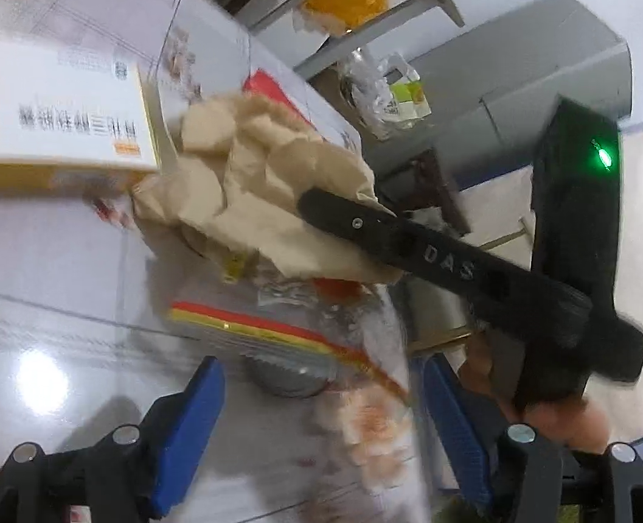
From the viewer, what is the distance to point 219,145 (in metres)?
0.201

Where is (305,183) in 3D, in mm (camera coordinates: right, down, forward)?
(-8, -39, 187)

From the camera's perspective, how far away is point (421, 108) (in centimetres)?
164.2

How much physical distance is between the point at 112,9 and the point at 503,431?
0.331m

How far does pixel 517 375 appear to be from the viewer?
136mm

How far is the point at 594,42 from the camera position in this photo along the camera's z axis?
1229mm

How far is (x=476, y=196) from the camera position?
6.006 feet

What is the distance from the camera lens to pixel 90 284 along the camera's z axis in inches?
5.55

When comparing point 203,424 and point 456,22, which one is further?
point 456,22

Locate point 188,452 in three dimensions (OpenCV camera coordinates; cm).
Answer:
(-3.4, 4.8, 8.2)

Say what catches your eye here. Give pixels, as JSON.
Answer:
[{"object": "crumpled brown paper", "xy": [264, 186]}, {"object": "yellow box", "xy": [15, 125]}]

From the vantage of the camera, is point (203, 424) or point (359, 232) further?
point (359, 232)

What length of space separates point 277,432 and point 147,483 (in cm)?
14.6

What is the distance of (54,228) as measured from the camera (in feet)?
0.437

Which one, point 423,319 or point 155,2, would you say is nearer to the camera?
point 155,2

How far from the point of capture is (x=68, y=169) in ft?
0.403

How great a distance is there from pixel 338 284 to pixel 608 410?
1640mm

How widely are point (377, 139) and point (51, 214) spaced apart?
1.457 meters
